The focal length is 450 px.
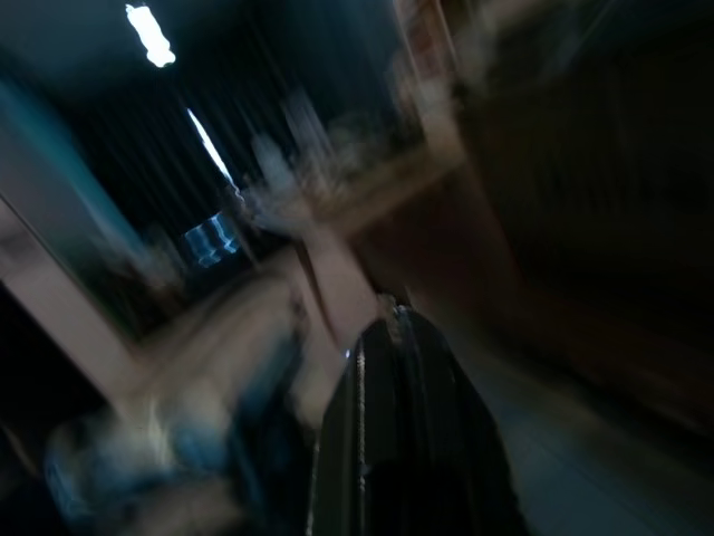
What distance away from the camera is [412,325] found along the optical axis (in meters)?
0.10

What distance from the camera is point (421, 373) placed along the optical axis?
0.269ft

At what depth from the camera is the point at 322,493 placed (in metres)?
0.07

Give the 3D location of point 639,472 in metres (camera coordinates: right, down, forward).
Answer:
(0.527, 0.398, 0.830)

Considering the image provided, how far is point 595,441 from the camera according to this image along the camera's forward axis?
0.85m

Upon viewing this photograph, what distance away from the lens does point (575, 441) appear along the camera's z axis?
86.7 cm

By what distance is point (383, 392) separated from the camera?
0.260 ft

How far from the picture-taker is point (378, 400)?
78mm

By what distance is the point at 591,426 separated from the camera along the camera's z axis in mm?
844

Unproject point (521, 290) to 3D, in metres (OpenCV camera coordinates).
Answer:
(0.310, 0.060, 0.843)

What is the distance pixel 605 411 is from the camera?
0.82 metres

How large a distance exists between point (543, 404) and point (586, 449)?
10.9 cm

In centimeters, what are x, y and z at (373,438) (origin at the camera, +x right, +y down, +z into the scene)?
(0.3, 2.8, 7.1)
